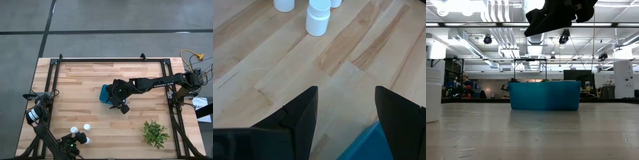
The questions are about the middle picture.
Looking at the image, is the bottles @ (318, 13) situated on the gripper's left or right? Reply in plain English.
To grasp the bottles @ (318, 13), the jaws have to slide left.

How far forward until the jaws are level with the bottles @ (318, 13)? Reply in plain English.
For the fingertips to be even with the bottles @ (318, 13), the arm must advance 18.8 centimetres.

